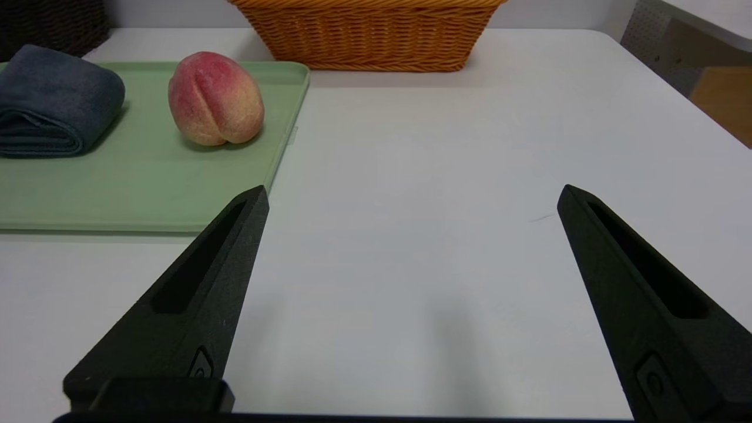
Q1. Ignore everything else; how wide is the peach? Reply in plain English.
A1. The breadth of the peach is about 0.070 m.

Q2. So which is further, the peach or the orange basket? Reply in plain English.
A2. In this photo, of the peach and the orange basket, the more distant one is the orange basket.

